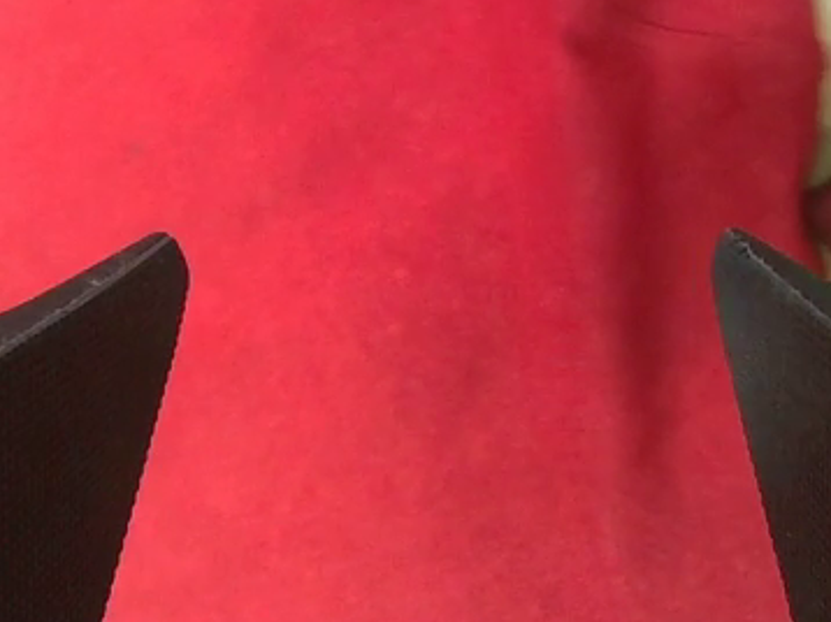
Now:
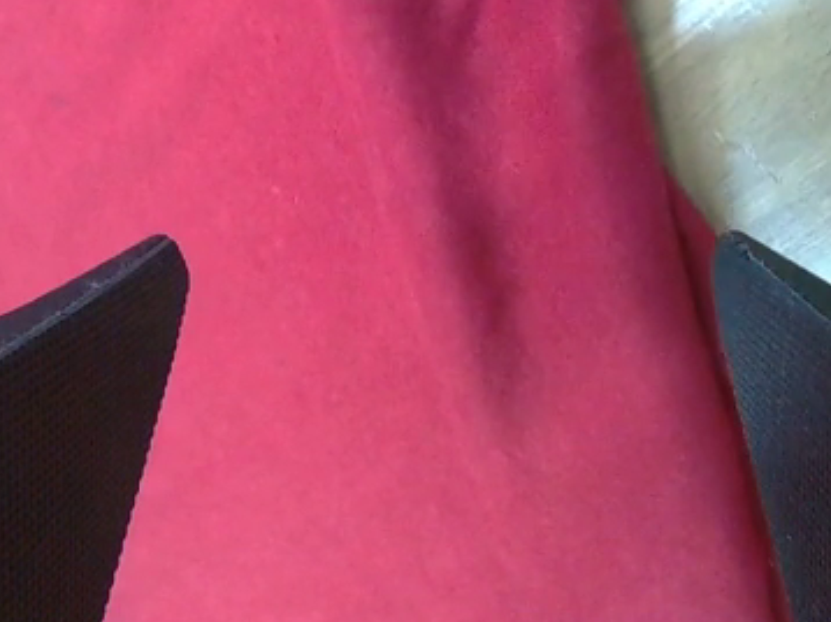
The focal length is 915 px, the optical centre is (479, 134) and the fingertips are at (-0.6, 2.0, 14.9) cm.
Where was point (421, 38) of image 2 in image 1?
[626, 160]
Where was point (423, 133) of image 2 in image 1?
[610, 253]
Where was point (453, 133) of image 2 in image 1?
[638, 256]
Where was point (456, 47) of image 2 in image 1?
[659, 175]
